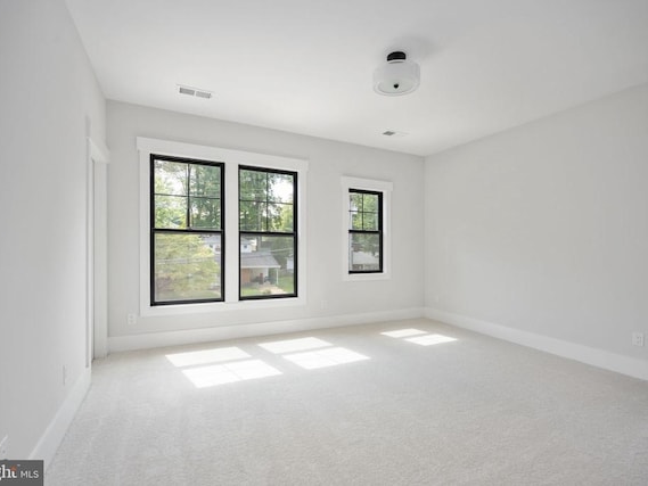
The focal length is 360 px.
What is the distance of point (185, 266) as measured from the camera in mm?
4506

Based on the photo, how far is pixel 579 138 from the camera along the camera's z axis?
3982 millimetres

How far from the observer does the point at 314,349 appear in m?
4.27

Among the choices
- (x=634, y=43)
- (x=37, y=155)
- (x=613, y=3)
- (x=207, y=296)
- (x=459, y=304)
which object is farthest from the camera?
(x=459, y=304)

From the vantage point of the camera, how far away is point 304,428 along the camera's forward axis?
246 centimetres

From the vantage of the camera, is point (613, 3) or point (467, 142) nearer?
point (613, 3)

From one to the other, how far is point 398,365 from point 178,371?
7.18 feet

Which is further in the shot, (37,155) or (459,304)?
(459,304)

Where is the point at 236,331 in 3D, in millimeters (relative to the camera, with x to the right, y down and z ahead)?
(-1136, 1155, 4716)

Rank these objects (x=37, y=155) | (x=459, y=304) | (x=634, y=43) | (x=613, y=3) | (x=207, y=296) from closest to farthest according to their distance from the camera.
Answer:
(x=37, y=155), (x=613, y=3), (x=634, y=43), (x=207, y=296), (x=459, y=304)

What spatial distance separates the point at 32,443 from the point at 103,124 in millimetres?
3179

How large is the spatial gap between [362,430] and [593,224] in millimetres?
3353

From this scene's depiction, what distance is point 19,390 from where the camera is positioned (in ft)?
5.79

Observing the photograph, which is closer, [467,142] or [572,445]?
[572,445]

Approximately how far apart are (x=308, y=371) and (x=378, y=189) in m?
3.32

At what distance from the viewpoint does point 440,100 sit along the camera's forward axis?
3952 millimetres

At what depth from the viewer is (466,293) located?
546 cm

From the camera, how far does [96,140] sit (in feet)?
11.2

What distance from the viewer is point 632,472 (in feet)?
6.44

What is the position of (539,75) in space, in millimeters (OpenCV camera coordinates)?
(2008, -1560, 3342)

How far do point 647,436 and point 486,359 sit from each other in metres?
1.67

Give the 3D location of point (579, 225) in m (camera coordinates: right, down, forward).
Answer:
(2.85, -0.19, 4.00)

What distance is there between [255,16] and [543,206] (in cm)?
382
